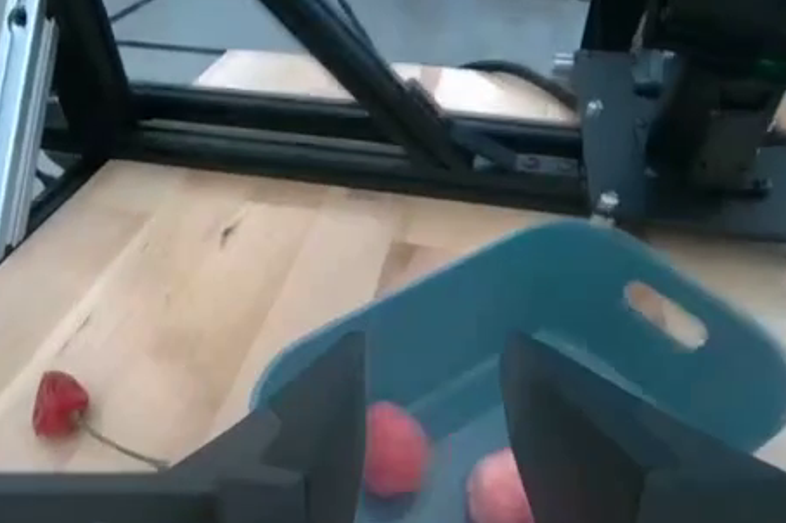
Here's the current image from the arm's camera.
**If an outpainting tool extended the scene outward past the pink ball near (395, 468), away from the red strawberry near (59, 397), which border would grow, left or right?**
Right

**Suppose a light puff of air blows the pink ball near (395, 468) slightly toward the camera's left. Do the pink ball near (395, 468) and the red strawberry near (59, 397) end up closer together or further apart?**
Closer together

